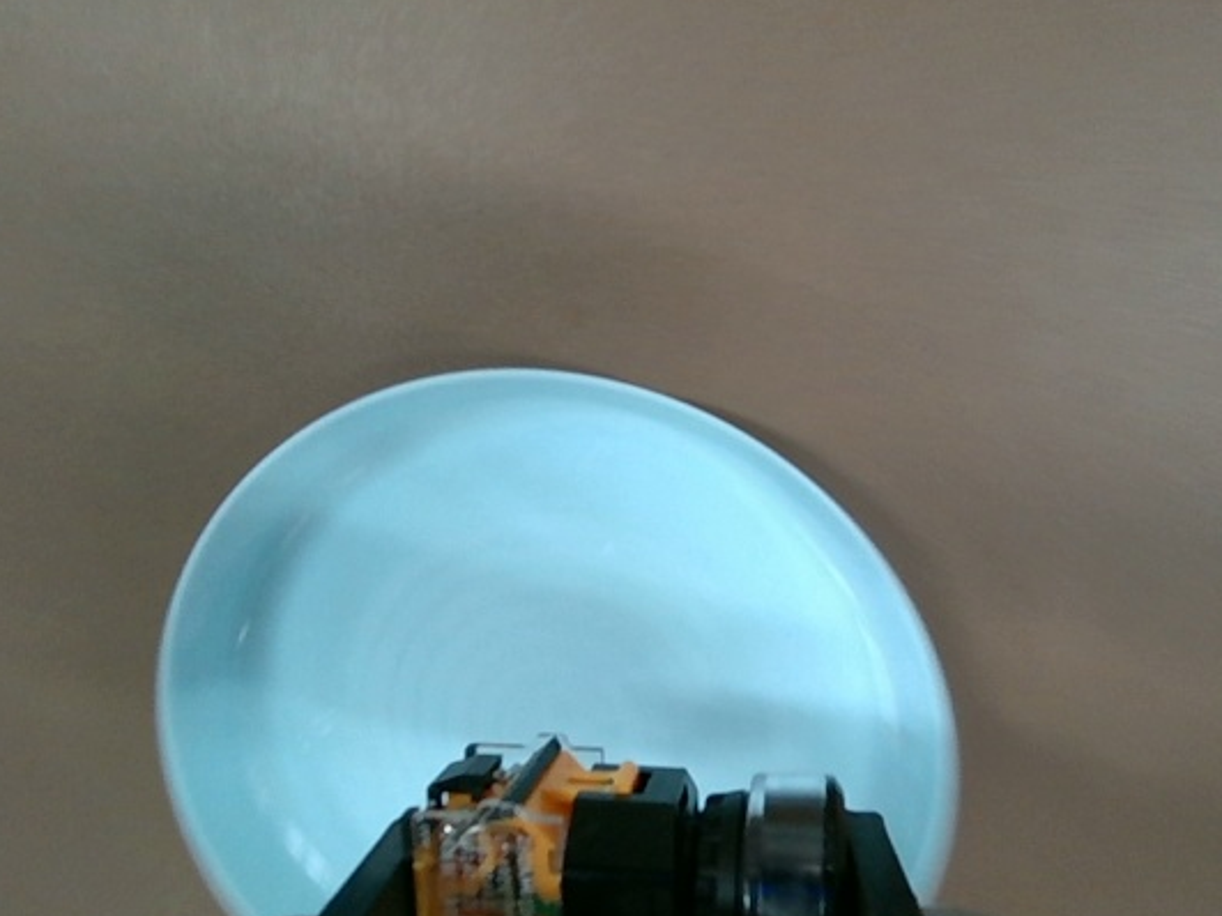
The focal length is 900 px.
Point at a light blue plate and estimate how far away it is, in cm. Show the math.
Location: (486, 555)
Edges: (163, 656), (919, 623)
Size in pixels = sqrt((919 - 163)^2 + (656 - 623)^2) = 757 px
Actual size: about 17.6 cm
Depth = focal length * actual size / size in pixels = 900 * 17.6 / 757 = 20.9 cm
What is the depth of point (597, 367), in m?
0.20
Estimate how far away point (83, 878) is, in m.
0.25
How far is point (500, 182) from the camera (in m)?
0.19
